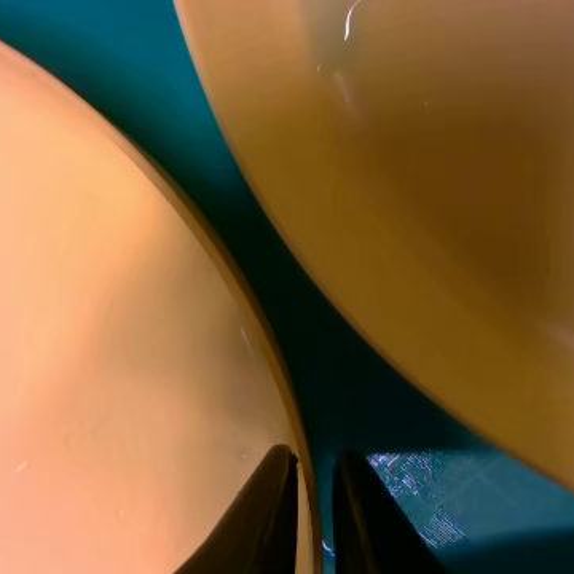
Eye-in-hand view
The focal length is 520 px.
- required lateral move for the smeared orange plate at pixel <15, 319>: Left
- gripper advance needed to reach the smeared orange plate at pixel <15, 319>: 1 inch
